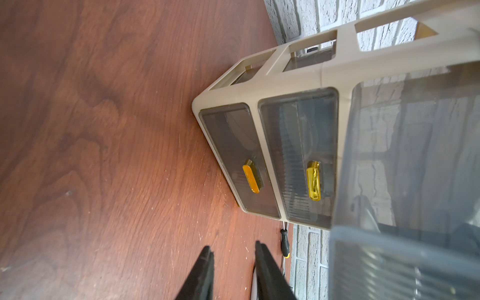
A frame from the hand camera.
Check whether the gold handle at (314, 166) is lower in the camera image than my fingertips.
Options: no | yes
no
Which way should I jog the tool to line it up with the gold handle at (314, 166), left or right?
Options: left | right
right
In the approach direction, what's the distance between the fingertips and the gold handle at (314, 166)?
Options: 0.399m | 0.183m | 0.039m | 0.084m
0.084m
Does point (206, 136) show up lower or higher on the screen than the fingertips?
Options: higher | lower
higher
